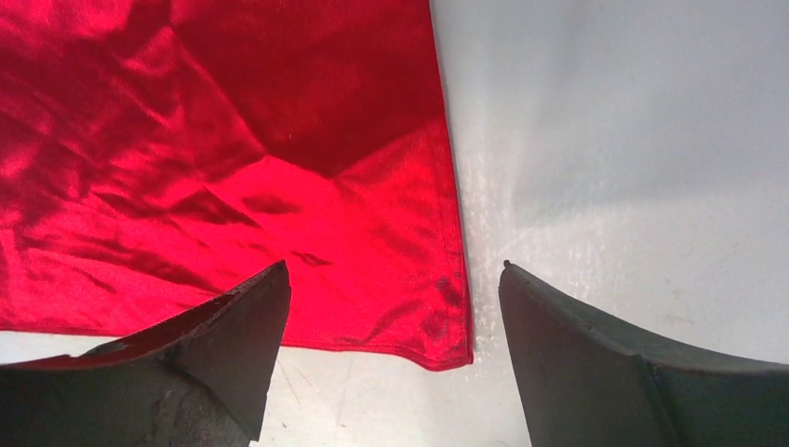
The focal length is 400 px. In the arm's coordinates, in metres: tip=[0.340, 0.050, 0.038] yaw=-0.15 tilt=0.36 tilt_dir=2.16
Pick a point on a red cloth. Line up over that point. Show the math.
Red cloth: at (225, 140)
Spot straight below the gripper: (410, 226)
Offset right in the image ≈ -0.079 m
Offset up in the image ≈ 0.032 m
Image right, in the arm's axes = (cos(yaw), sin(yaw)) = (cos(-0.15), sin(-0.15)) = (0.989, -0.149)
Image up, in the arm's axes = (-sin(yaw), cos(yaw)) = (0.149, 0.989)
Move = offset right × image right + offset up × image up = -0.079 × (0.989, -0.149) + 0.032 × (0.149, 0.989) = (-0.073, 0.043) m
New position = tip + move = (0.340, 0.050) + (-0.073, 0.043) = (0.267, 0.093) m
Length of the move = √((-0.073)² + 0.043²) = 0.085 m
Lined up before the move (within 0.02 m)? 0.085 ≥ 0.02, so no
